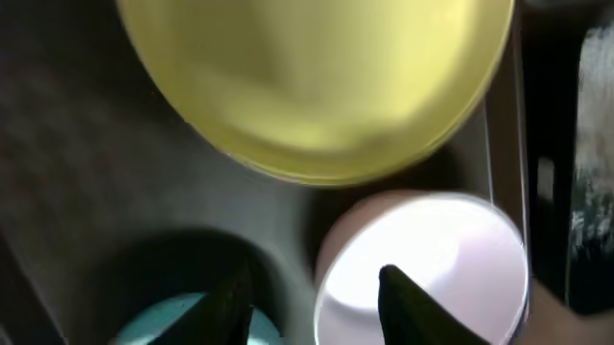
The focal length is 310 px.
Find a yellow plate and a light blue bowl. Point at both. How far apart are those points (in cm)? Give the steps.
Yellow plate: pixel (327, 87), depth ≈ 16.5 cm
Light blue bowl: pixel (154, 320), depth ≈ 16.6 cm
Gap in the image plane ≈ 15.6 cm
Depth gap = 16.6 - 16.5 = 0.1 cm
Total distance = √(gap in the image plane² + depth gap²) = √(15.6² + 0.1²) = 15.6 cm
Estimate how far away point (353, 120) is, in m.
0.172
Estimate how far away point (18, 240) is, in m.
0.153
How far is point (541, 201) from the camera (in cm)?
20.7
